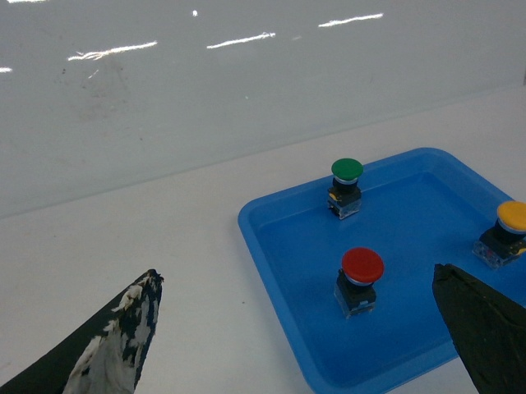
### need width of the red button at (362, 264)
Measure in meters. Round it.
The true width of the red button at (362, 264) is 0.04 meters.

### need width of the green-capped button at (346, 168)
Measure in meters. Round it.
The true width of the green-capped button at (346, 168) is 0.04 meters.

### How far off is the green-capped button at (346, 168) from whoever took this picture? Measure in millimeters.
Looking through the camera, the green-capped button at (346, 168) is about 398 millimeters away.

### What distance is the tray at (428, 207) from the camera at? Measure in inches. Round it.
The tray at (428, 207) sits 18 inches from the camera.

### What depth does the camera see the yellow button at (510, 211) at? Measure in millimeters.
The camera is separated from the yellow button at (510, 211) by 333 millimeters.

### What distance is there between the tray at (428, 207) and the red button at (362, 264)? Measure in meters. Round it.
The tray at (428, 207) and the red button at (362, 264) are 0.20 meters apart.

